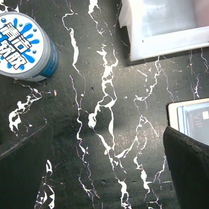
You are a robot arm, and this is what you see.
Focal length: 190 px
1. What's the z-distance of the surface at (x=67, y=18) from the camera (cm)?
25.7cm.
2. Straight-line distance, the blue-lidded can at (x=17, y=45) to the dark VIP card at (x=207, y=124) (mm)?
264mm.
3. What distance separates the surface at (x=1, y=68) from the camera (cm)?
18.8cm.
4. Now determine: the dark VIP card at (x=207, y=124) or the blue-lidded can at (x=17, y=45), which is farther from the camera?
The dark VIP card.
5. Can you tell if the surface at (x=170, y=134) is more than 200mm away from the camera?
No.
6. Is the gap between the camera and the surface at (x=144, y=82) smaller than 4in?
No.
